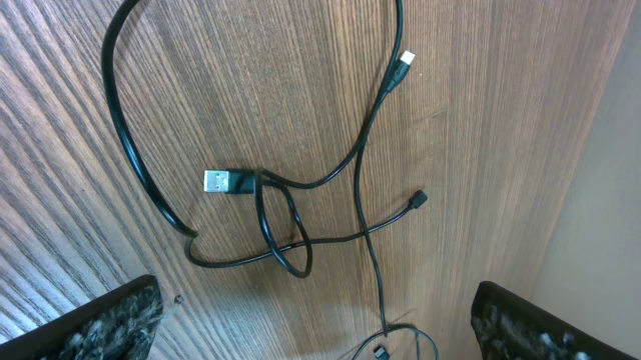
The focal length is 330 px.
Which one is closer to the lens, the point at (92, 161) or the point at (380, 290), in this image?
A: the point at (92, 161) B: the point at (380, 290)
A
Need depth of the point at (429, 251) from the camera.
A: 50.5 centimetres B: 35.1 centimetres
B
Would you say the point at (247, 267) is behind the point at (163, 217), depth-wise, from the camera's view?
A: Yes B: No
A
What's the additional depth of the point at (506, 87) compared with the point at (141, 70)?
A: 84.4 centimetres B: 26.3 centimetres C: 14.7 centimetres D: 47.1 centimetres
C
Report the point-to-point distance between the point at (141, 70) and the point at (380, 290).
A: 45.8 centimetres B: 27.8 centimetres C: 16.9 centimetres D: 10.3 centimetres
B
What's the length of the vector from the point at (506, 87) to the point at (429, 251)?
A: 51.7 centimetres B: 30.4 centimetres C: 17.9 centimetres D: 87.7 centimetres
C
